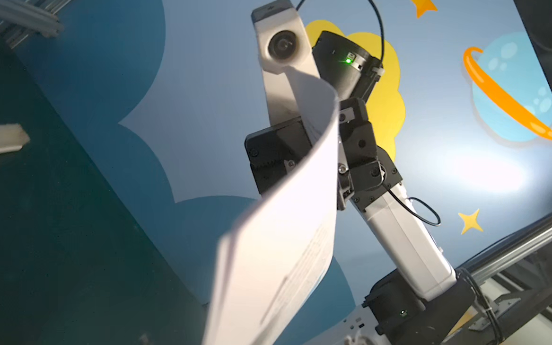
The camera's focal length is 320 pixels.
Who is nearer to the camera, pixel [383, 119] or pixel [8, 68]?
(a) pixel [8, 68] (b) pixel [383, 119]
a
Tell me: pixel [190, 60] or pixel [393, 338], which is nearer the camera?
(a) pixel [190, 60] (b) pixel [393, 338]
b
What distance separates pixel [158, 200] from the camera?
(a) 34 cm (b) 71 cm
b
